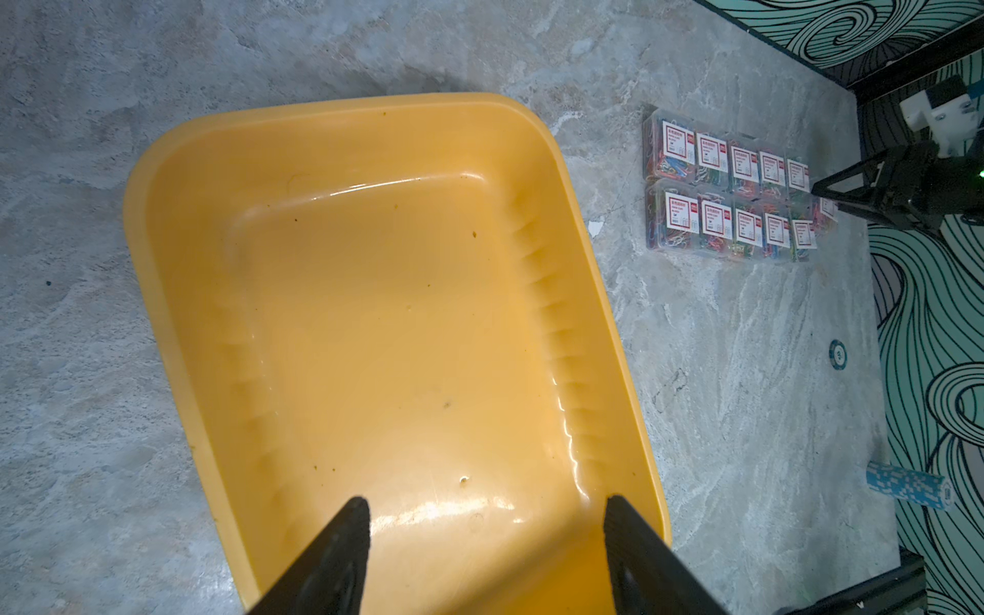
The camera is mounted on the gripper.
Prompt: how far left-right is the yellow-orange storage box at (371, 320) relative to the hand
No need to be exact. Spell it out.
Response: left eight centimetres

Prompt: What forward advance puts the fingertips level with the yellow-orange storage box? No need to be exact. Spell it out.
Response: sixteen centimetres

